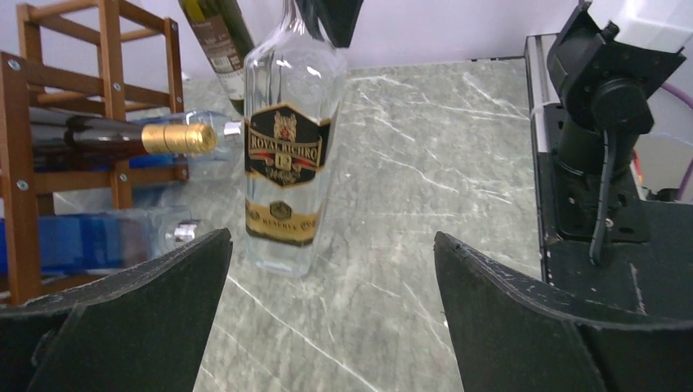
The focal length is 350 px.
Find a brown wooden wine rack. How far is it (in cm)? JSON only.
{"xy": [27, 188], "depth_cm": 30.7}
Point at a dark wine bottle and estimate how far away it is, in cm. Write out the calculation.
Pixel: (215, 18)
Opposite edges: (207, 58), (250, 37)
Apparent size = sqrt((250 - 207)^2 + (58 - 37)^2) = 48 px
Physical size: about 6.9 cm
Distance from the camera = focal length * physical size / apparent size = 350 * 6.9 / 48 = 50.3 cm
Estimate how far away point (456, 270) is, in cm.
11.9
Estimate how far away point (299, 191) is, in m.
0.28
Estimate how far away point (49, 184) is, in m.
0.33
